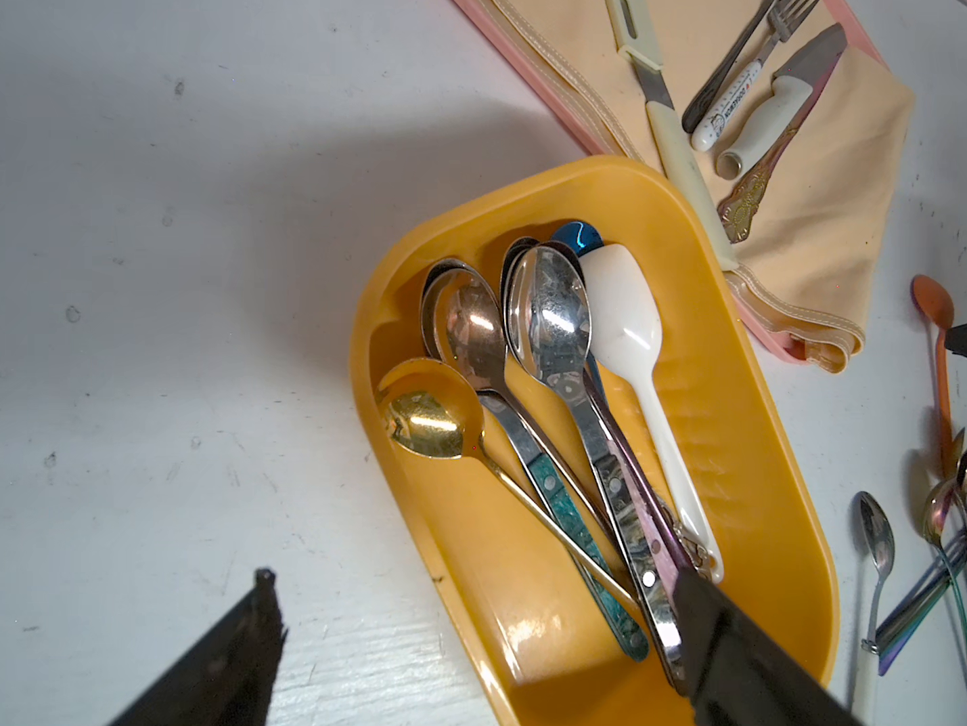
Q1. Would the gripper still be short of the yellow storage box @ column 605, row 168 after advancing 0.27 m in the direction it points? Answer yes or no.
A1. no

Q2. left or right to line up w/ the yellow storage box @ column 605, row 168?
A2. right

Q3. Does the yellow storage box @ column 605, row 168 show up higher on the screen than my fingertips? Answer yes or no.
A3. yes

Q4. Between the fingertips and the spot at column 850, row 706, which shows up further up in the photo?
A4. the fingertips

